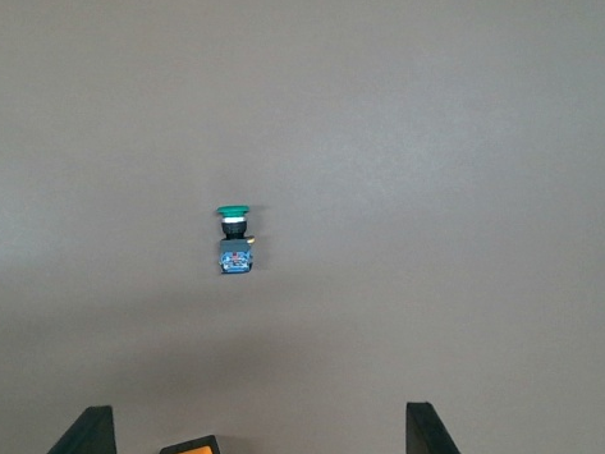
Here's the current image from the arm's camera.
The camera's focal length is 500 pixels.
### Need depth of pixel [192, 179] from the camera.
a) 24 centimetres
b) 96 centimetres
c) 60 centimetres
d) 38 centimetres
c

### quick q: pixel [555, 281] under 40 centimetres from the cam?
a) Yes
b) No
b

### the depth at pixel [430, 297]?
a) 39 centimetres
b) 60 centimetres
b

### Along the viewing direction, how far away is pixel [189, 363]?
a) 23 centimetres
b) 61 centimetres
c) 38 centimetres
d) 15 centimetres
b

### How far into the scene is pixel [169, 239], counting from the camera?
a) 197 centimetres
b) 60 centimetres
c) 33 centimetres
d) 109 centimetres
b

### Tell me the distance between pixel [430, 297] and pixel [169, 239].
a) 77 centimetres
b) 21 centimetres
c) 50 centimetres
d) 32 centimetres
d

